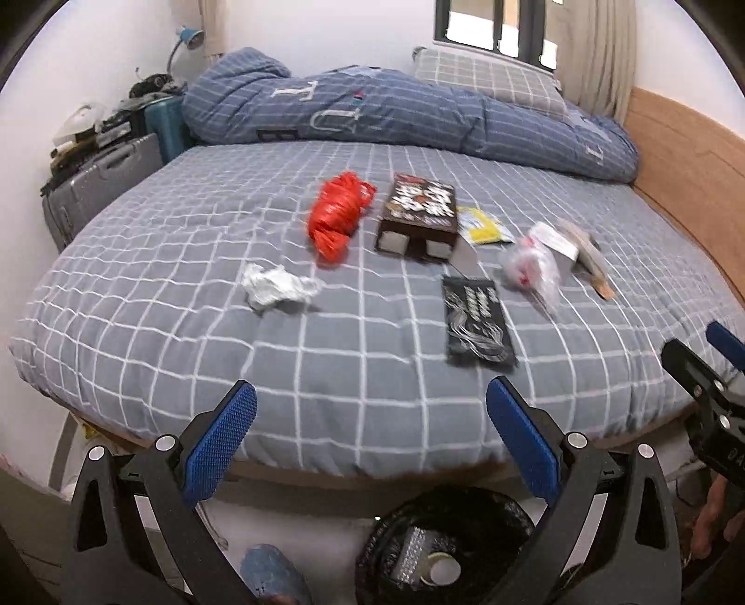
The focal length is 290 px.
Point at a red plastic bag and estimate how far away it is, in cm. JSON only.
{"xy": [340, 205], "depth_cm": 30.8}
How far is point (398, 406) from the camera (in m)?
0.201
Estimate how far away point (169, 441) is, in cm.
6.2
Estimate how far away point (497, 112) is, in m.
0.695
